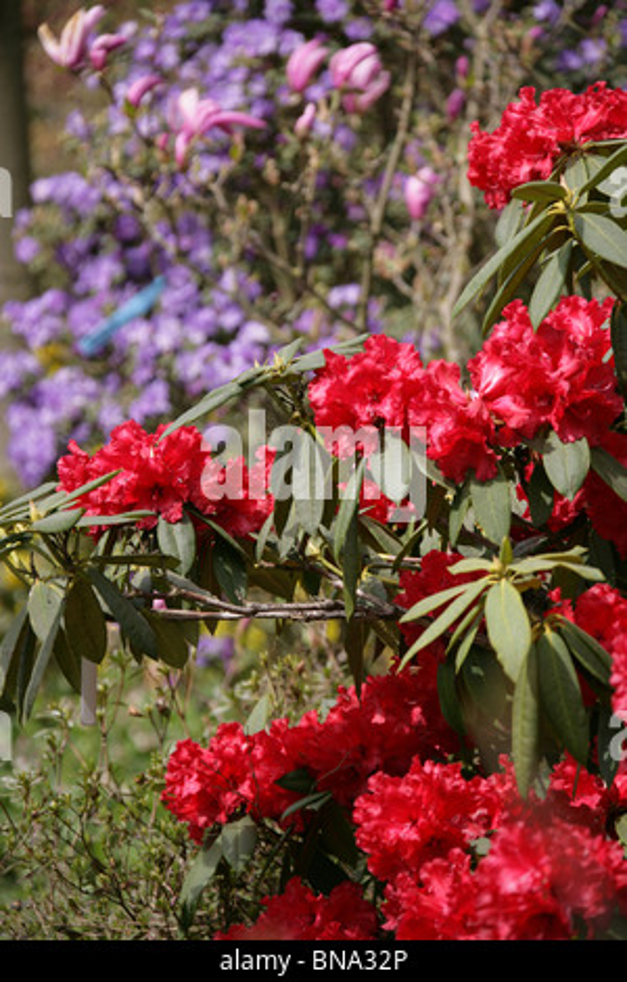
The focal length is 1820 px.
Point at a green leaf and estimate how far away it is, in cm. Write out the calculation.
Pixel: (525, 723)
Edges: (523, 797), (533, 644)
Span in the image = √((533 − 523)² + (797 − 644)²) = 153 px
Real span ≈ 12.2 cm
Distance = focal length × real span ÷ span in the image = 1820 × 12.2 ÷ 153 = 145.1 cm
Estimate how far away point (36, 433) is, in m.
3.457
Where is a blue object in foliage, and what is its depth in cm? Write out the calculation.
Pixel: (122, 318)
Edges: (80, 352), (164, 281)
Span in the image = √((164 − 80)² + (352 − 281)²) = 110 px
Real span ≈ 21.0 cm
Distance = focal length × real span ÷ span in the image = 1820 × 21.0 ÷ 110 = 347.5 cm
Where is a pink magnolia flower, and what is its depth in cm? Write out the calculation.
Pixel: (203, 120)
Edges: (170, 124), (262, 120)
Span in the image = √((262 − 170)² + (124 − 120)²) = 92 px
Real span ≈ 13.4 cm
Distance = focal length × real span ÷ span in the image = 1820 × 13.4 ÷ 92 = 265.1 cm
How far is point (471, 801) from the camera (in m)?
1.586
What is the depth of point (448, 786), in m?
1.580
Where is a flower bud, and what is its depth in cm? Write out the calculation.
Pixel: (358, 76)
Edges: (354, 44), (364, 111)
Span in the image = √((364 − 354)² + (111 − 44)²) = 68 px
Real span ≈ 10.2 cm
Distance = focal length × real span ÷ span in the image = 1820 × 10.2 ÷ 68 = 273.0 cm
